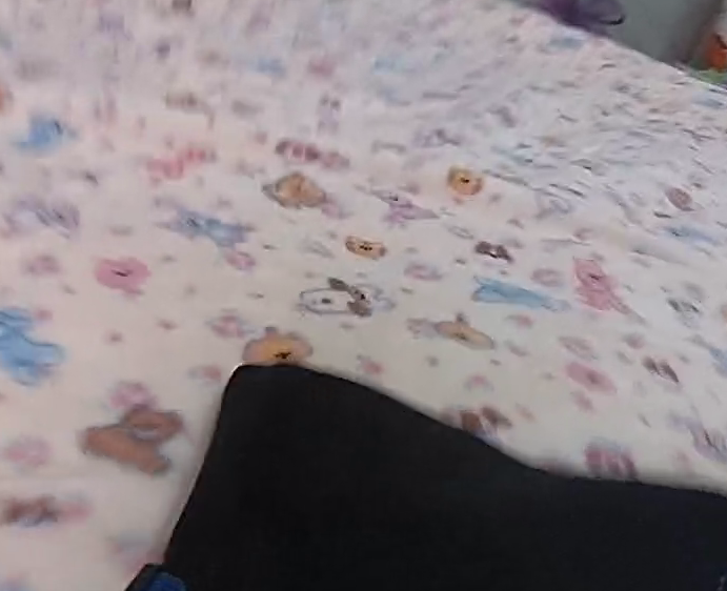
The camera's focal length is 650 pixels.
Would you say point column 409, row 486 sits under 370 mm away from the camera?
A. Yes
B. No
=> A.
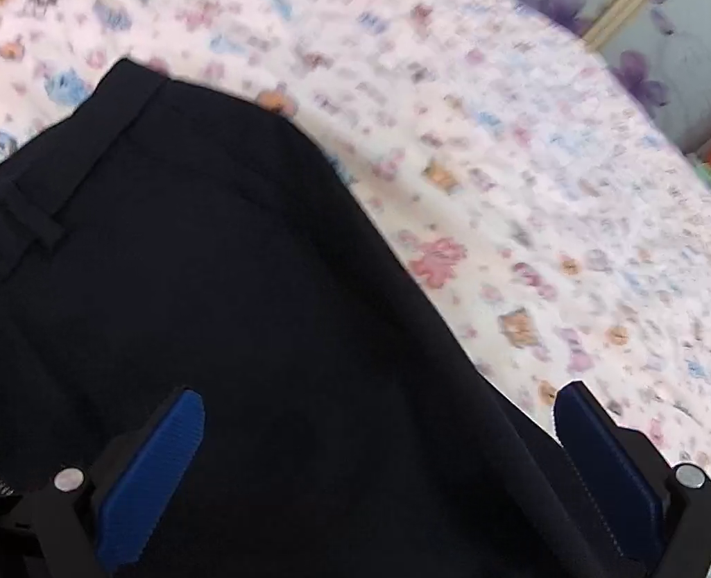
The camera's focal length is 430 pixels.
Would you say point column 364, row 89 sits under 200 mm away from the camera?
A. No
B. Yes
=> A.
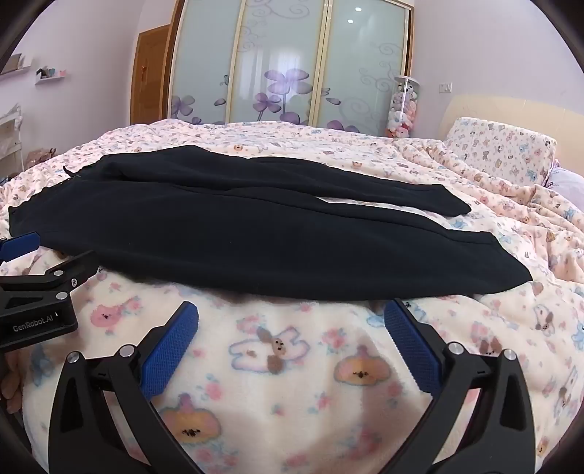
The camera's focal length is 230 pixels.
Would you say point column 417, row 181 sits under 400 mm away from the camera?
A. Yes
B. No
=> B.
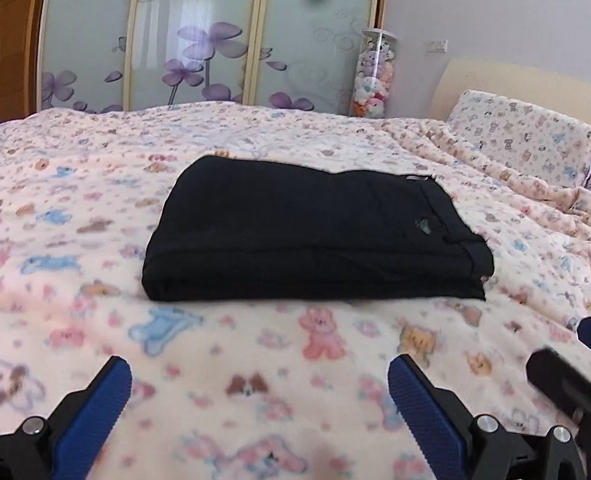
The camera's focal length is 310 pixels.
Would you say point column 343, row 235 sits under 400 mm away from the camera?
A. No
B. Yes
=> B.
